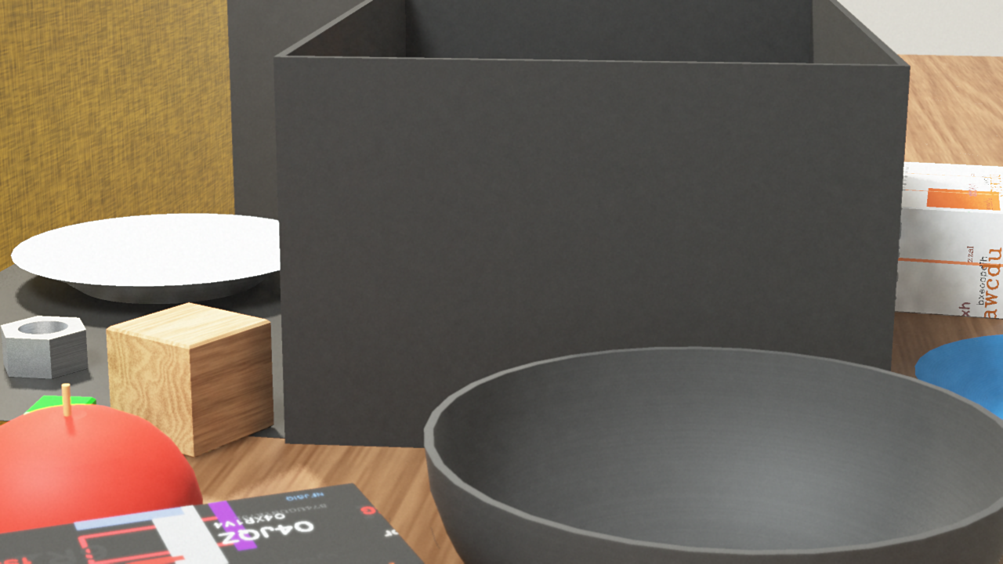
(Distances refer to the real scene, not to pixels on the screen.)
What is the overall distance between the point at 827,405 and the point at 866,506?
41 millimetres

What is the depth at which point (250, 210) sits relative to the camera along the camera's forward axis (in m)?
4.157

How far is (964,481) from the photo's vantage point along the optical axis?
584mm

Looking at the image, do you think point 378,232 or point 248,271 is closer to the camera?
point 378,232

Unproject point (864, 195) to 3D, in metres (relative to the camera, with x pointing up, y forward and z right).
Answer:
(0.036, 0.708, 0.149)

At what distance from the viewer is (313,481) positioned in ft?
2.341

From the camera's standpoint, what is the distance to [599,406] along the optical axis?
0.643 meters

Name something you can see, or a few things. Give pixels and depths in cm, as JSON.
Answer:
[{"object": "nut", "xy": [44, 347], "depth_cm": 83.8}, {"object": "block", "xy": [193, 374], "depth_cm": 72.8}]

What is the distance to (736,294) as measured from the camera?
0.723 m

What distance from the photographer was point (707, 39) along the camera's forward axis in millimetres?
1070

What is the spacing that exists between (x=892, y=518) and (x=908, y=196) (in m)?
0.406

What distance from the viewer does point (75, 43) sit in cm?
170.1

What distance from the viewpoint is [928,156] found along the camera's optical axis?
1428 millimetres

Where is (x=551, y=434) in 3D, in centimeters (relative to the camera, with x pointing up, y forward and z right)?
(-5.6, 63.2, 1.8)

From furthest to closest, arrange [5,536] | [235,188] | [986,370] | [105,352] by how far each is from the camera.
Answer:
[235,188]
[105,352]
[986,370]
[5,536]

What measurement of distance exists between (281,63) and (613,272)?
0.164 metres

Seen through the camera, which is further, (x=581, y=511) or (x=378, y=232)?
(x=378, y=232)

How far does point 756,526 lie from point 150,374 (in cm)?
27.3
